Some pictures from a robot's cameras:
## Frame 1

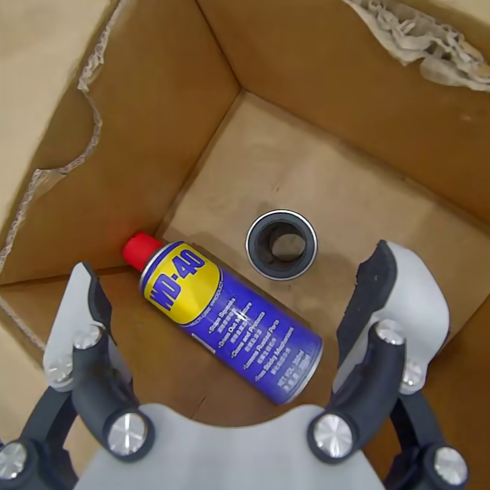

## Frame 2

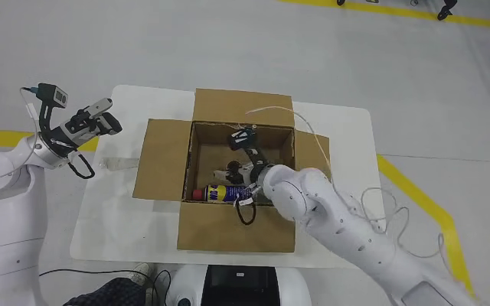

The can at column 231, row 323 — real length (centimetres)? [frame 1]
about 15.7 cm
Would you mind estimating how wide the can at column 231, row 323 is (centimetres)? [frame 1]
about 6.1 cm
